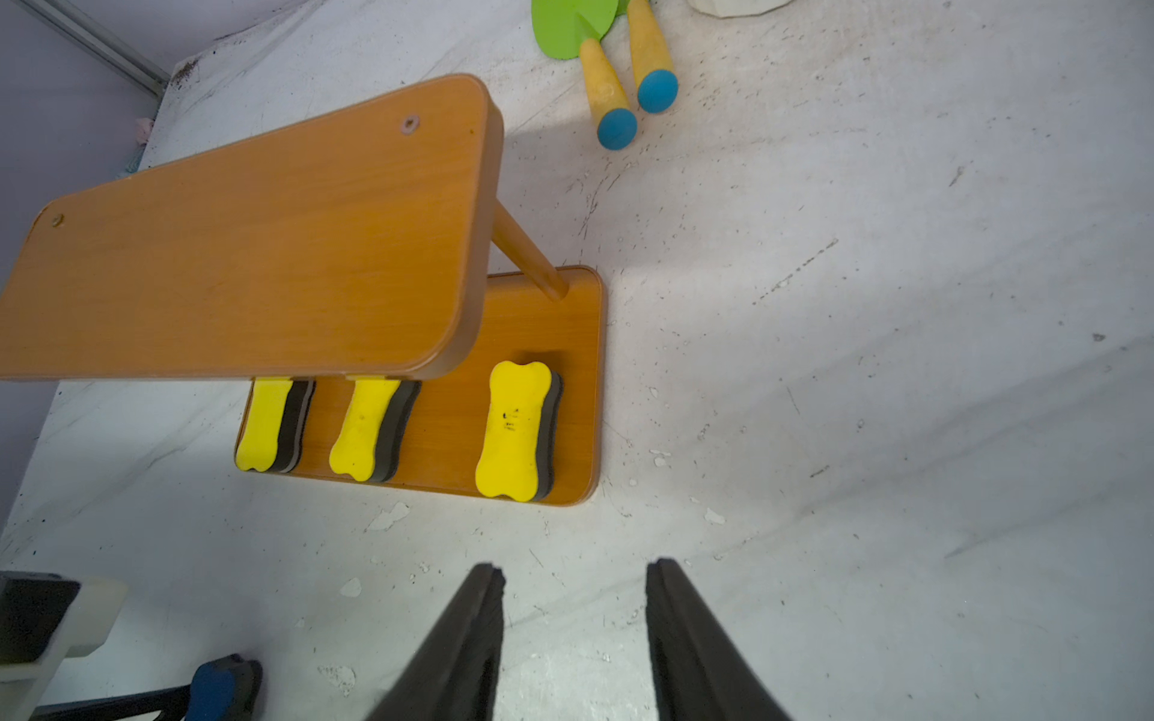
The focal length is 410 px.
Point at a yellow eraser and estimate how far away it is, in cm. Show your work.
Pixel: (514, 469)
Opposite edges: (486, 425), (554, 435)
Size in the image = √((554 − 486)² + (435 − 425)²) = 69 px
Physical size ≈ 3.8 cm
Depth = focal length × physical size ÷ size in the image = 410 × 3.8 ÷ 69 = 22.6 cm
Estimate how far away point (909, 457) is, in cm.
18.7
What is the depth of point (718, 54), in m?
0.277
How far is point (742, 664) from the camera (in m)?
0.064
